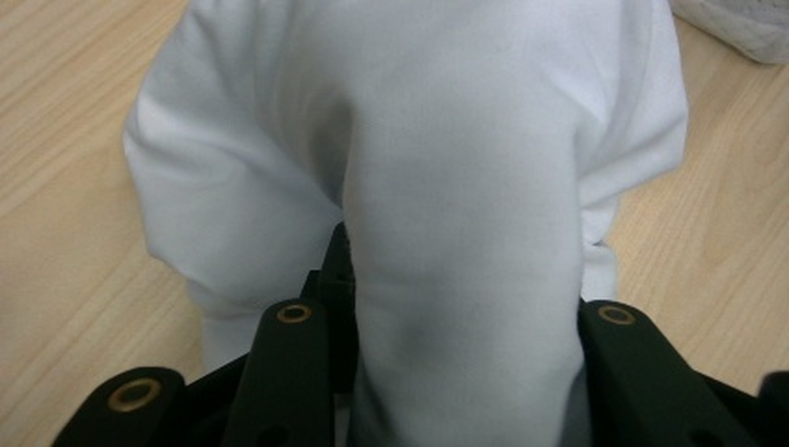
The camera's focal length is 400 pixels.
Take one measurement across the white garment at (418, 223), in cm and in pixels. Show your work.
Actual size: about 12.6 cm
Edges: (146, 223), (609, 223)
Size in the image = 609 - 146 = 463 px
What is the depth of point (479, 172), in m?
0.059
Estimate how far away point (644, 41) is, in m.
0.087
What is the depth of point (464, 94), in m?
0.061
